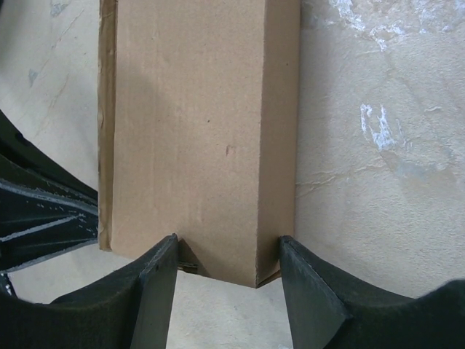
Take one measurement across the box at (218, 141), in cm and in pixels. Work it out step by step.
Real span ≈ 10.6 cm
Opposite edges: (99, 140), (296, 143)
Span in pixels = sqrt((296 - 99)^2 + (143 - 140)^2) = 197 px
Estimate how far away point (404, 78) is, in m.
0.148
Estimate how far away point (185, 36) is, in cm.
14.7
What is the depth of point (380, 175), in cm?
15.4
